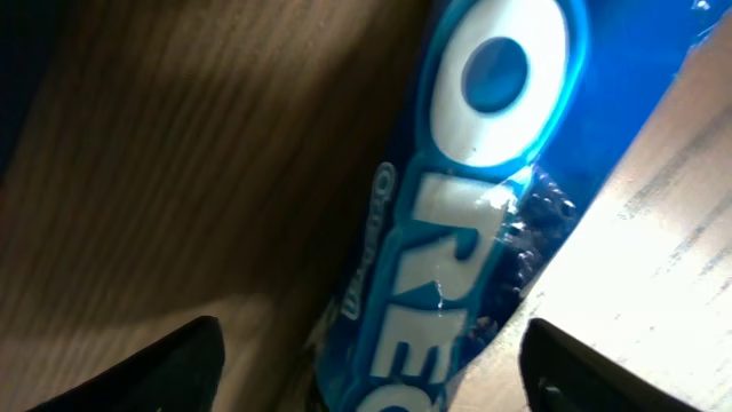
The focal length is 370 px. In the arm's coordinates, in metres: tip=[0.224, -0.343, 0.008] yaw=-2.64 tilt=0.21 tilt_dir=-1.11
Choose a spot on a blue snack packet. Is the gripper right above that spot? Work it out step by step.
Blue snack packet: at (547, 72)
Going straight down, the gripper lands at: (365, 307)
Offset right in the image ≈ 0.024 m
Offset up in the image ≈ 0.061 m
Image right, in the arm's axes = (cos(yaw), sin(yaw)) = (cos(-2.64), sin(-2.64)) = (-0.877, -0.481)
Image up, in the arm's axes = (-sin(yaw), cos(yaw)) = (0.481, -0.877)
Move = offset right * image right + offset up * image up = 0.024 * (-0.877, -0.481) + 0.061 * (0.481, -0.877) = (0.008, -0.065) m
Goal = tip + move = (0.224, -0.343) + (0.008, -0.065) = (0.232, -0.408) m
Distance to move = sqrt(0.008^2 + (-0.065)^2) = 0.065 m
Lined up (within 0.02 m)? 0.065 >= 0.02, so no
